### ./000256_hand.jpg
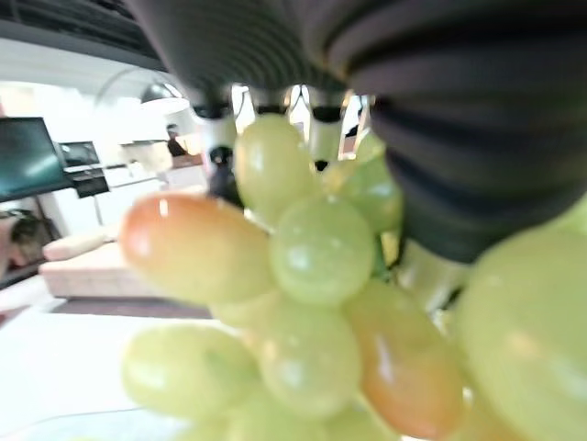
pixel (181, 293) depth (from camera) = 6.5 centimetres.
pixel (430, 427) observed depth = 6.0 centimetres.
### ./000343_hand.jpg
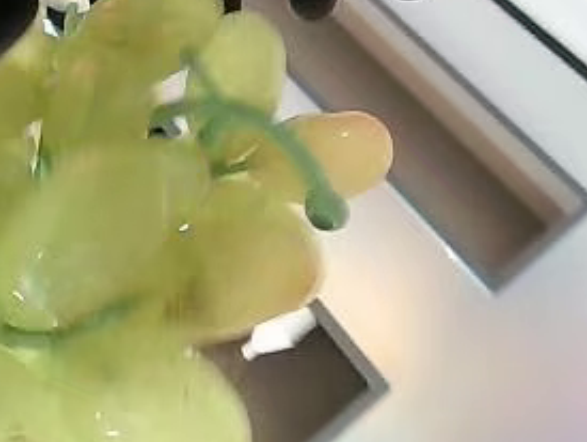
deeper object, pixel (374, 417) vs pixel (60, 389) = Pixel (374, 417).
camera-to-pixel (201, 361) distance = 11.3 centimetres.
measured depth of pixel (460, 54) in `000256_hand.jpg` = 4.4 centimetres.
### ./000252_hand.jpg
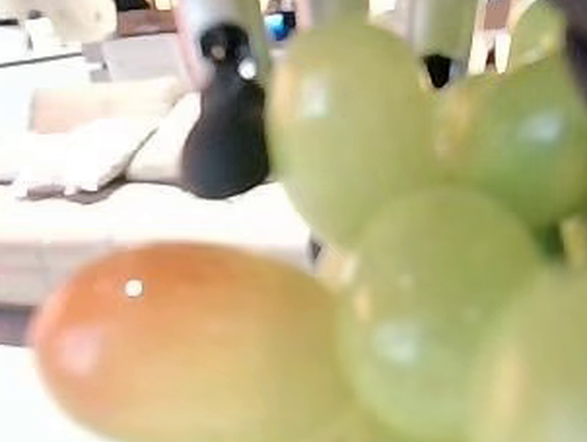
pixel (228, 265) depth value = 7.1 centimetres.
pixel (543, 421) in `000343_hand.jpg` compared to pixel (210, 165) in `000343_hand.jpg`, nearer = Pixel (210, 165) in `000343_hand.jpg`.
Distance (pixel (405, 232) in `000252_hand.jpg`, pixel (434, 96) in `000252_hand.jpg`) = 1.9 centimetres.
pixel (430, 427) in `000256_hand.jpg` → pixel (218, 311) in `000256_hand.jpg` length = 5.2 centimetres.
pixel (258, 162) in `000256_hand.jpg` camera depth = 6.9 centimetres.
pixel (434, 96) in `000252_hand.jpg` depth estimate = 6.9 centimetres.
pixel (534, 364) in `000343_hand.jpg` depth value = 132.7 centimetres.
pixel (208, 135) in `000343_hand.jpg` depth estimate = 12.0 centimetres.
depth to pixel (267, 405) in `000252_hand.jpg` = 6.3 centimetres.
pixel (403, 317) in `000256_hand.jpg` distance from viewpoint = 6.1 centimetres.
